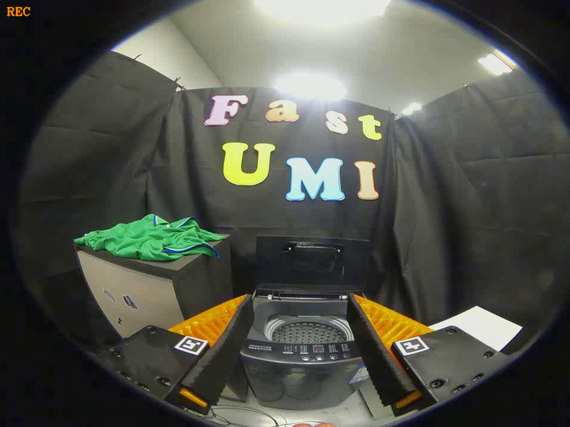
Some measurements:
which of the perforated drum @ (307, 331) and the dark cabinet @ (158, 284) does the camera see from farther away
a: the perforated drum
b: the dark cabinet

a

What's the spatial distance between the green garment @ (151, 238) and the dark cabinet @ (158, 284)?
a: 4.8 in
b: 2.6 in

a

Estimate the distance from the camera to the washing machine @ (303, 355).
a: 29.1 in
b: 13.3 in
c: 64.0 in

b

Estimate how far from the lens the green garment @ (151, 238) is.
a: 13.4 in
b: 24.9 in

a

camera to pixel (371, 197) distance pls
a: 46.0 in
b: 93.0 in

a

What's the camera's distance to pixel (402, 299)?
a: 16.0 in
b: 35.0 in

b

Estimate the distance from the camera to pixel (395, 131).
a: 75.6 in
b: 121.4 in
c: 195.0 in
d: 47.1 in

d

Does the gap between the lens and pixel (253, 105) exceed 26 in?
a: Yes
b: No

a

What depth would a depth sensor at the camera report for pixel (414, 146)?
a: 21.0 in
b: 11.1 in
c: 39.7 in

c

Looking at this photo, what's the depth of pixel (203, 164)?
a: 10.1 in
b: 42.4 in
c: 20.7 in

b

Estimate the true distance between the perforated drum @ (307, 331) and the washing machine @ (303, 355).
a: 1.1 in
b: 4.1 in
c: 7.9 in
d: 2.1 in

c

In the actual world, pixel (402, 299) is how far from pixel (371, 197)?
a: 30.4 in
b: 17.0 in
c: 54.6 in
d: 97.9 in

a

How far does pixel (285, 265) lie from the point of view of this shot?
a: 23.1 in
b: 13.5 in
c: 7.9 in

a

